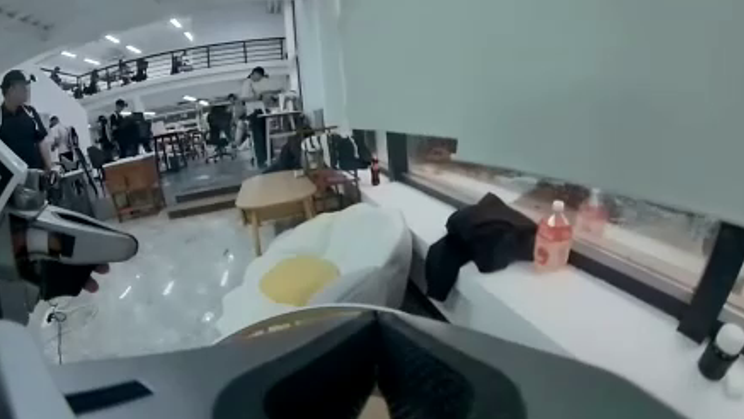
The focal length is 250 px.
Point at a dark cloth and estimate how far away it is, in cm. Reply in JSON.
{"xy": [489, 234], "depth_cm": 70.9}
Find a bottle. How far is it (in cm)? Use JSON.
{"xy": [554, 230], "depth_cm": 65.8}
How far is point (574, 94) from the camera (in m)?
0.515
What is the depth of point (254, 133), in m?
3.526
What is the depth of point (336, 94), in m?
2.455
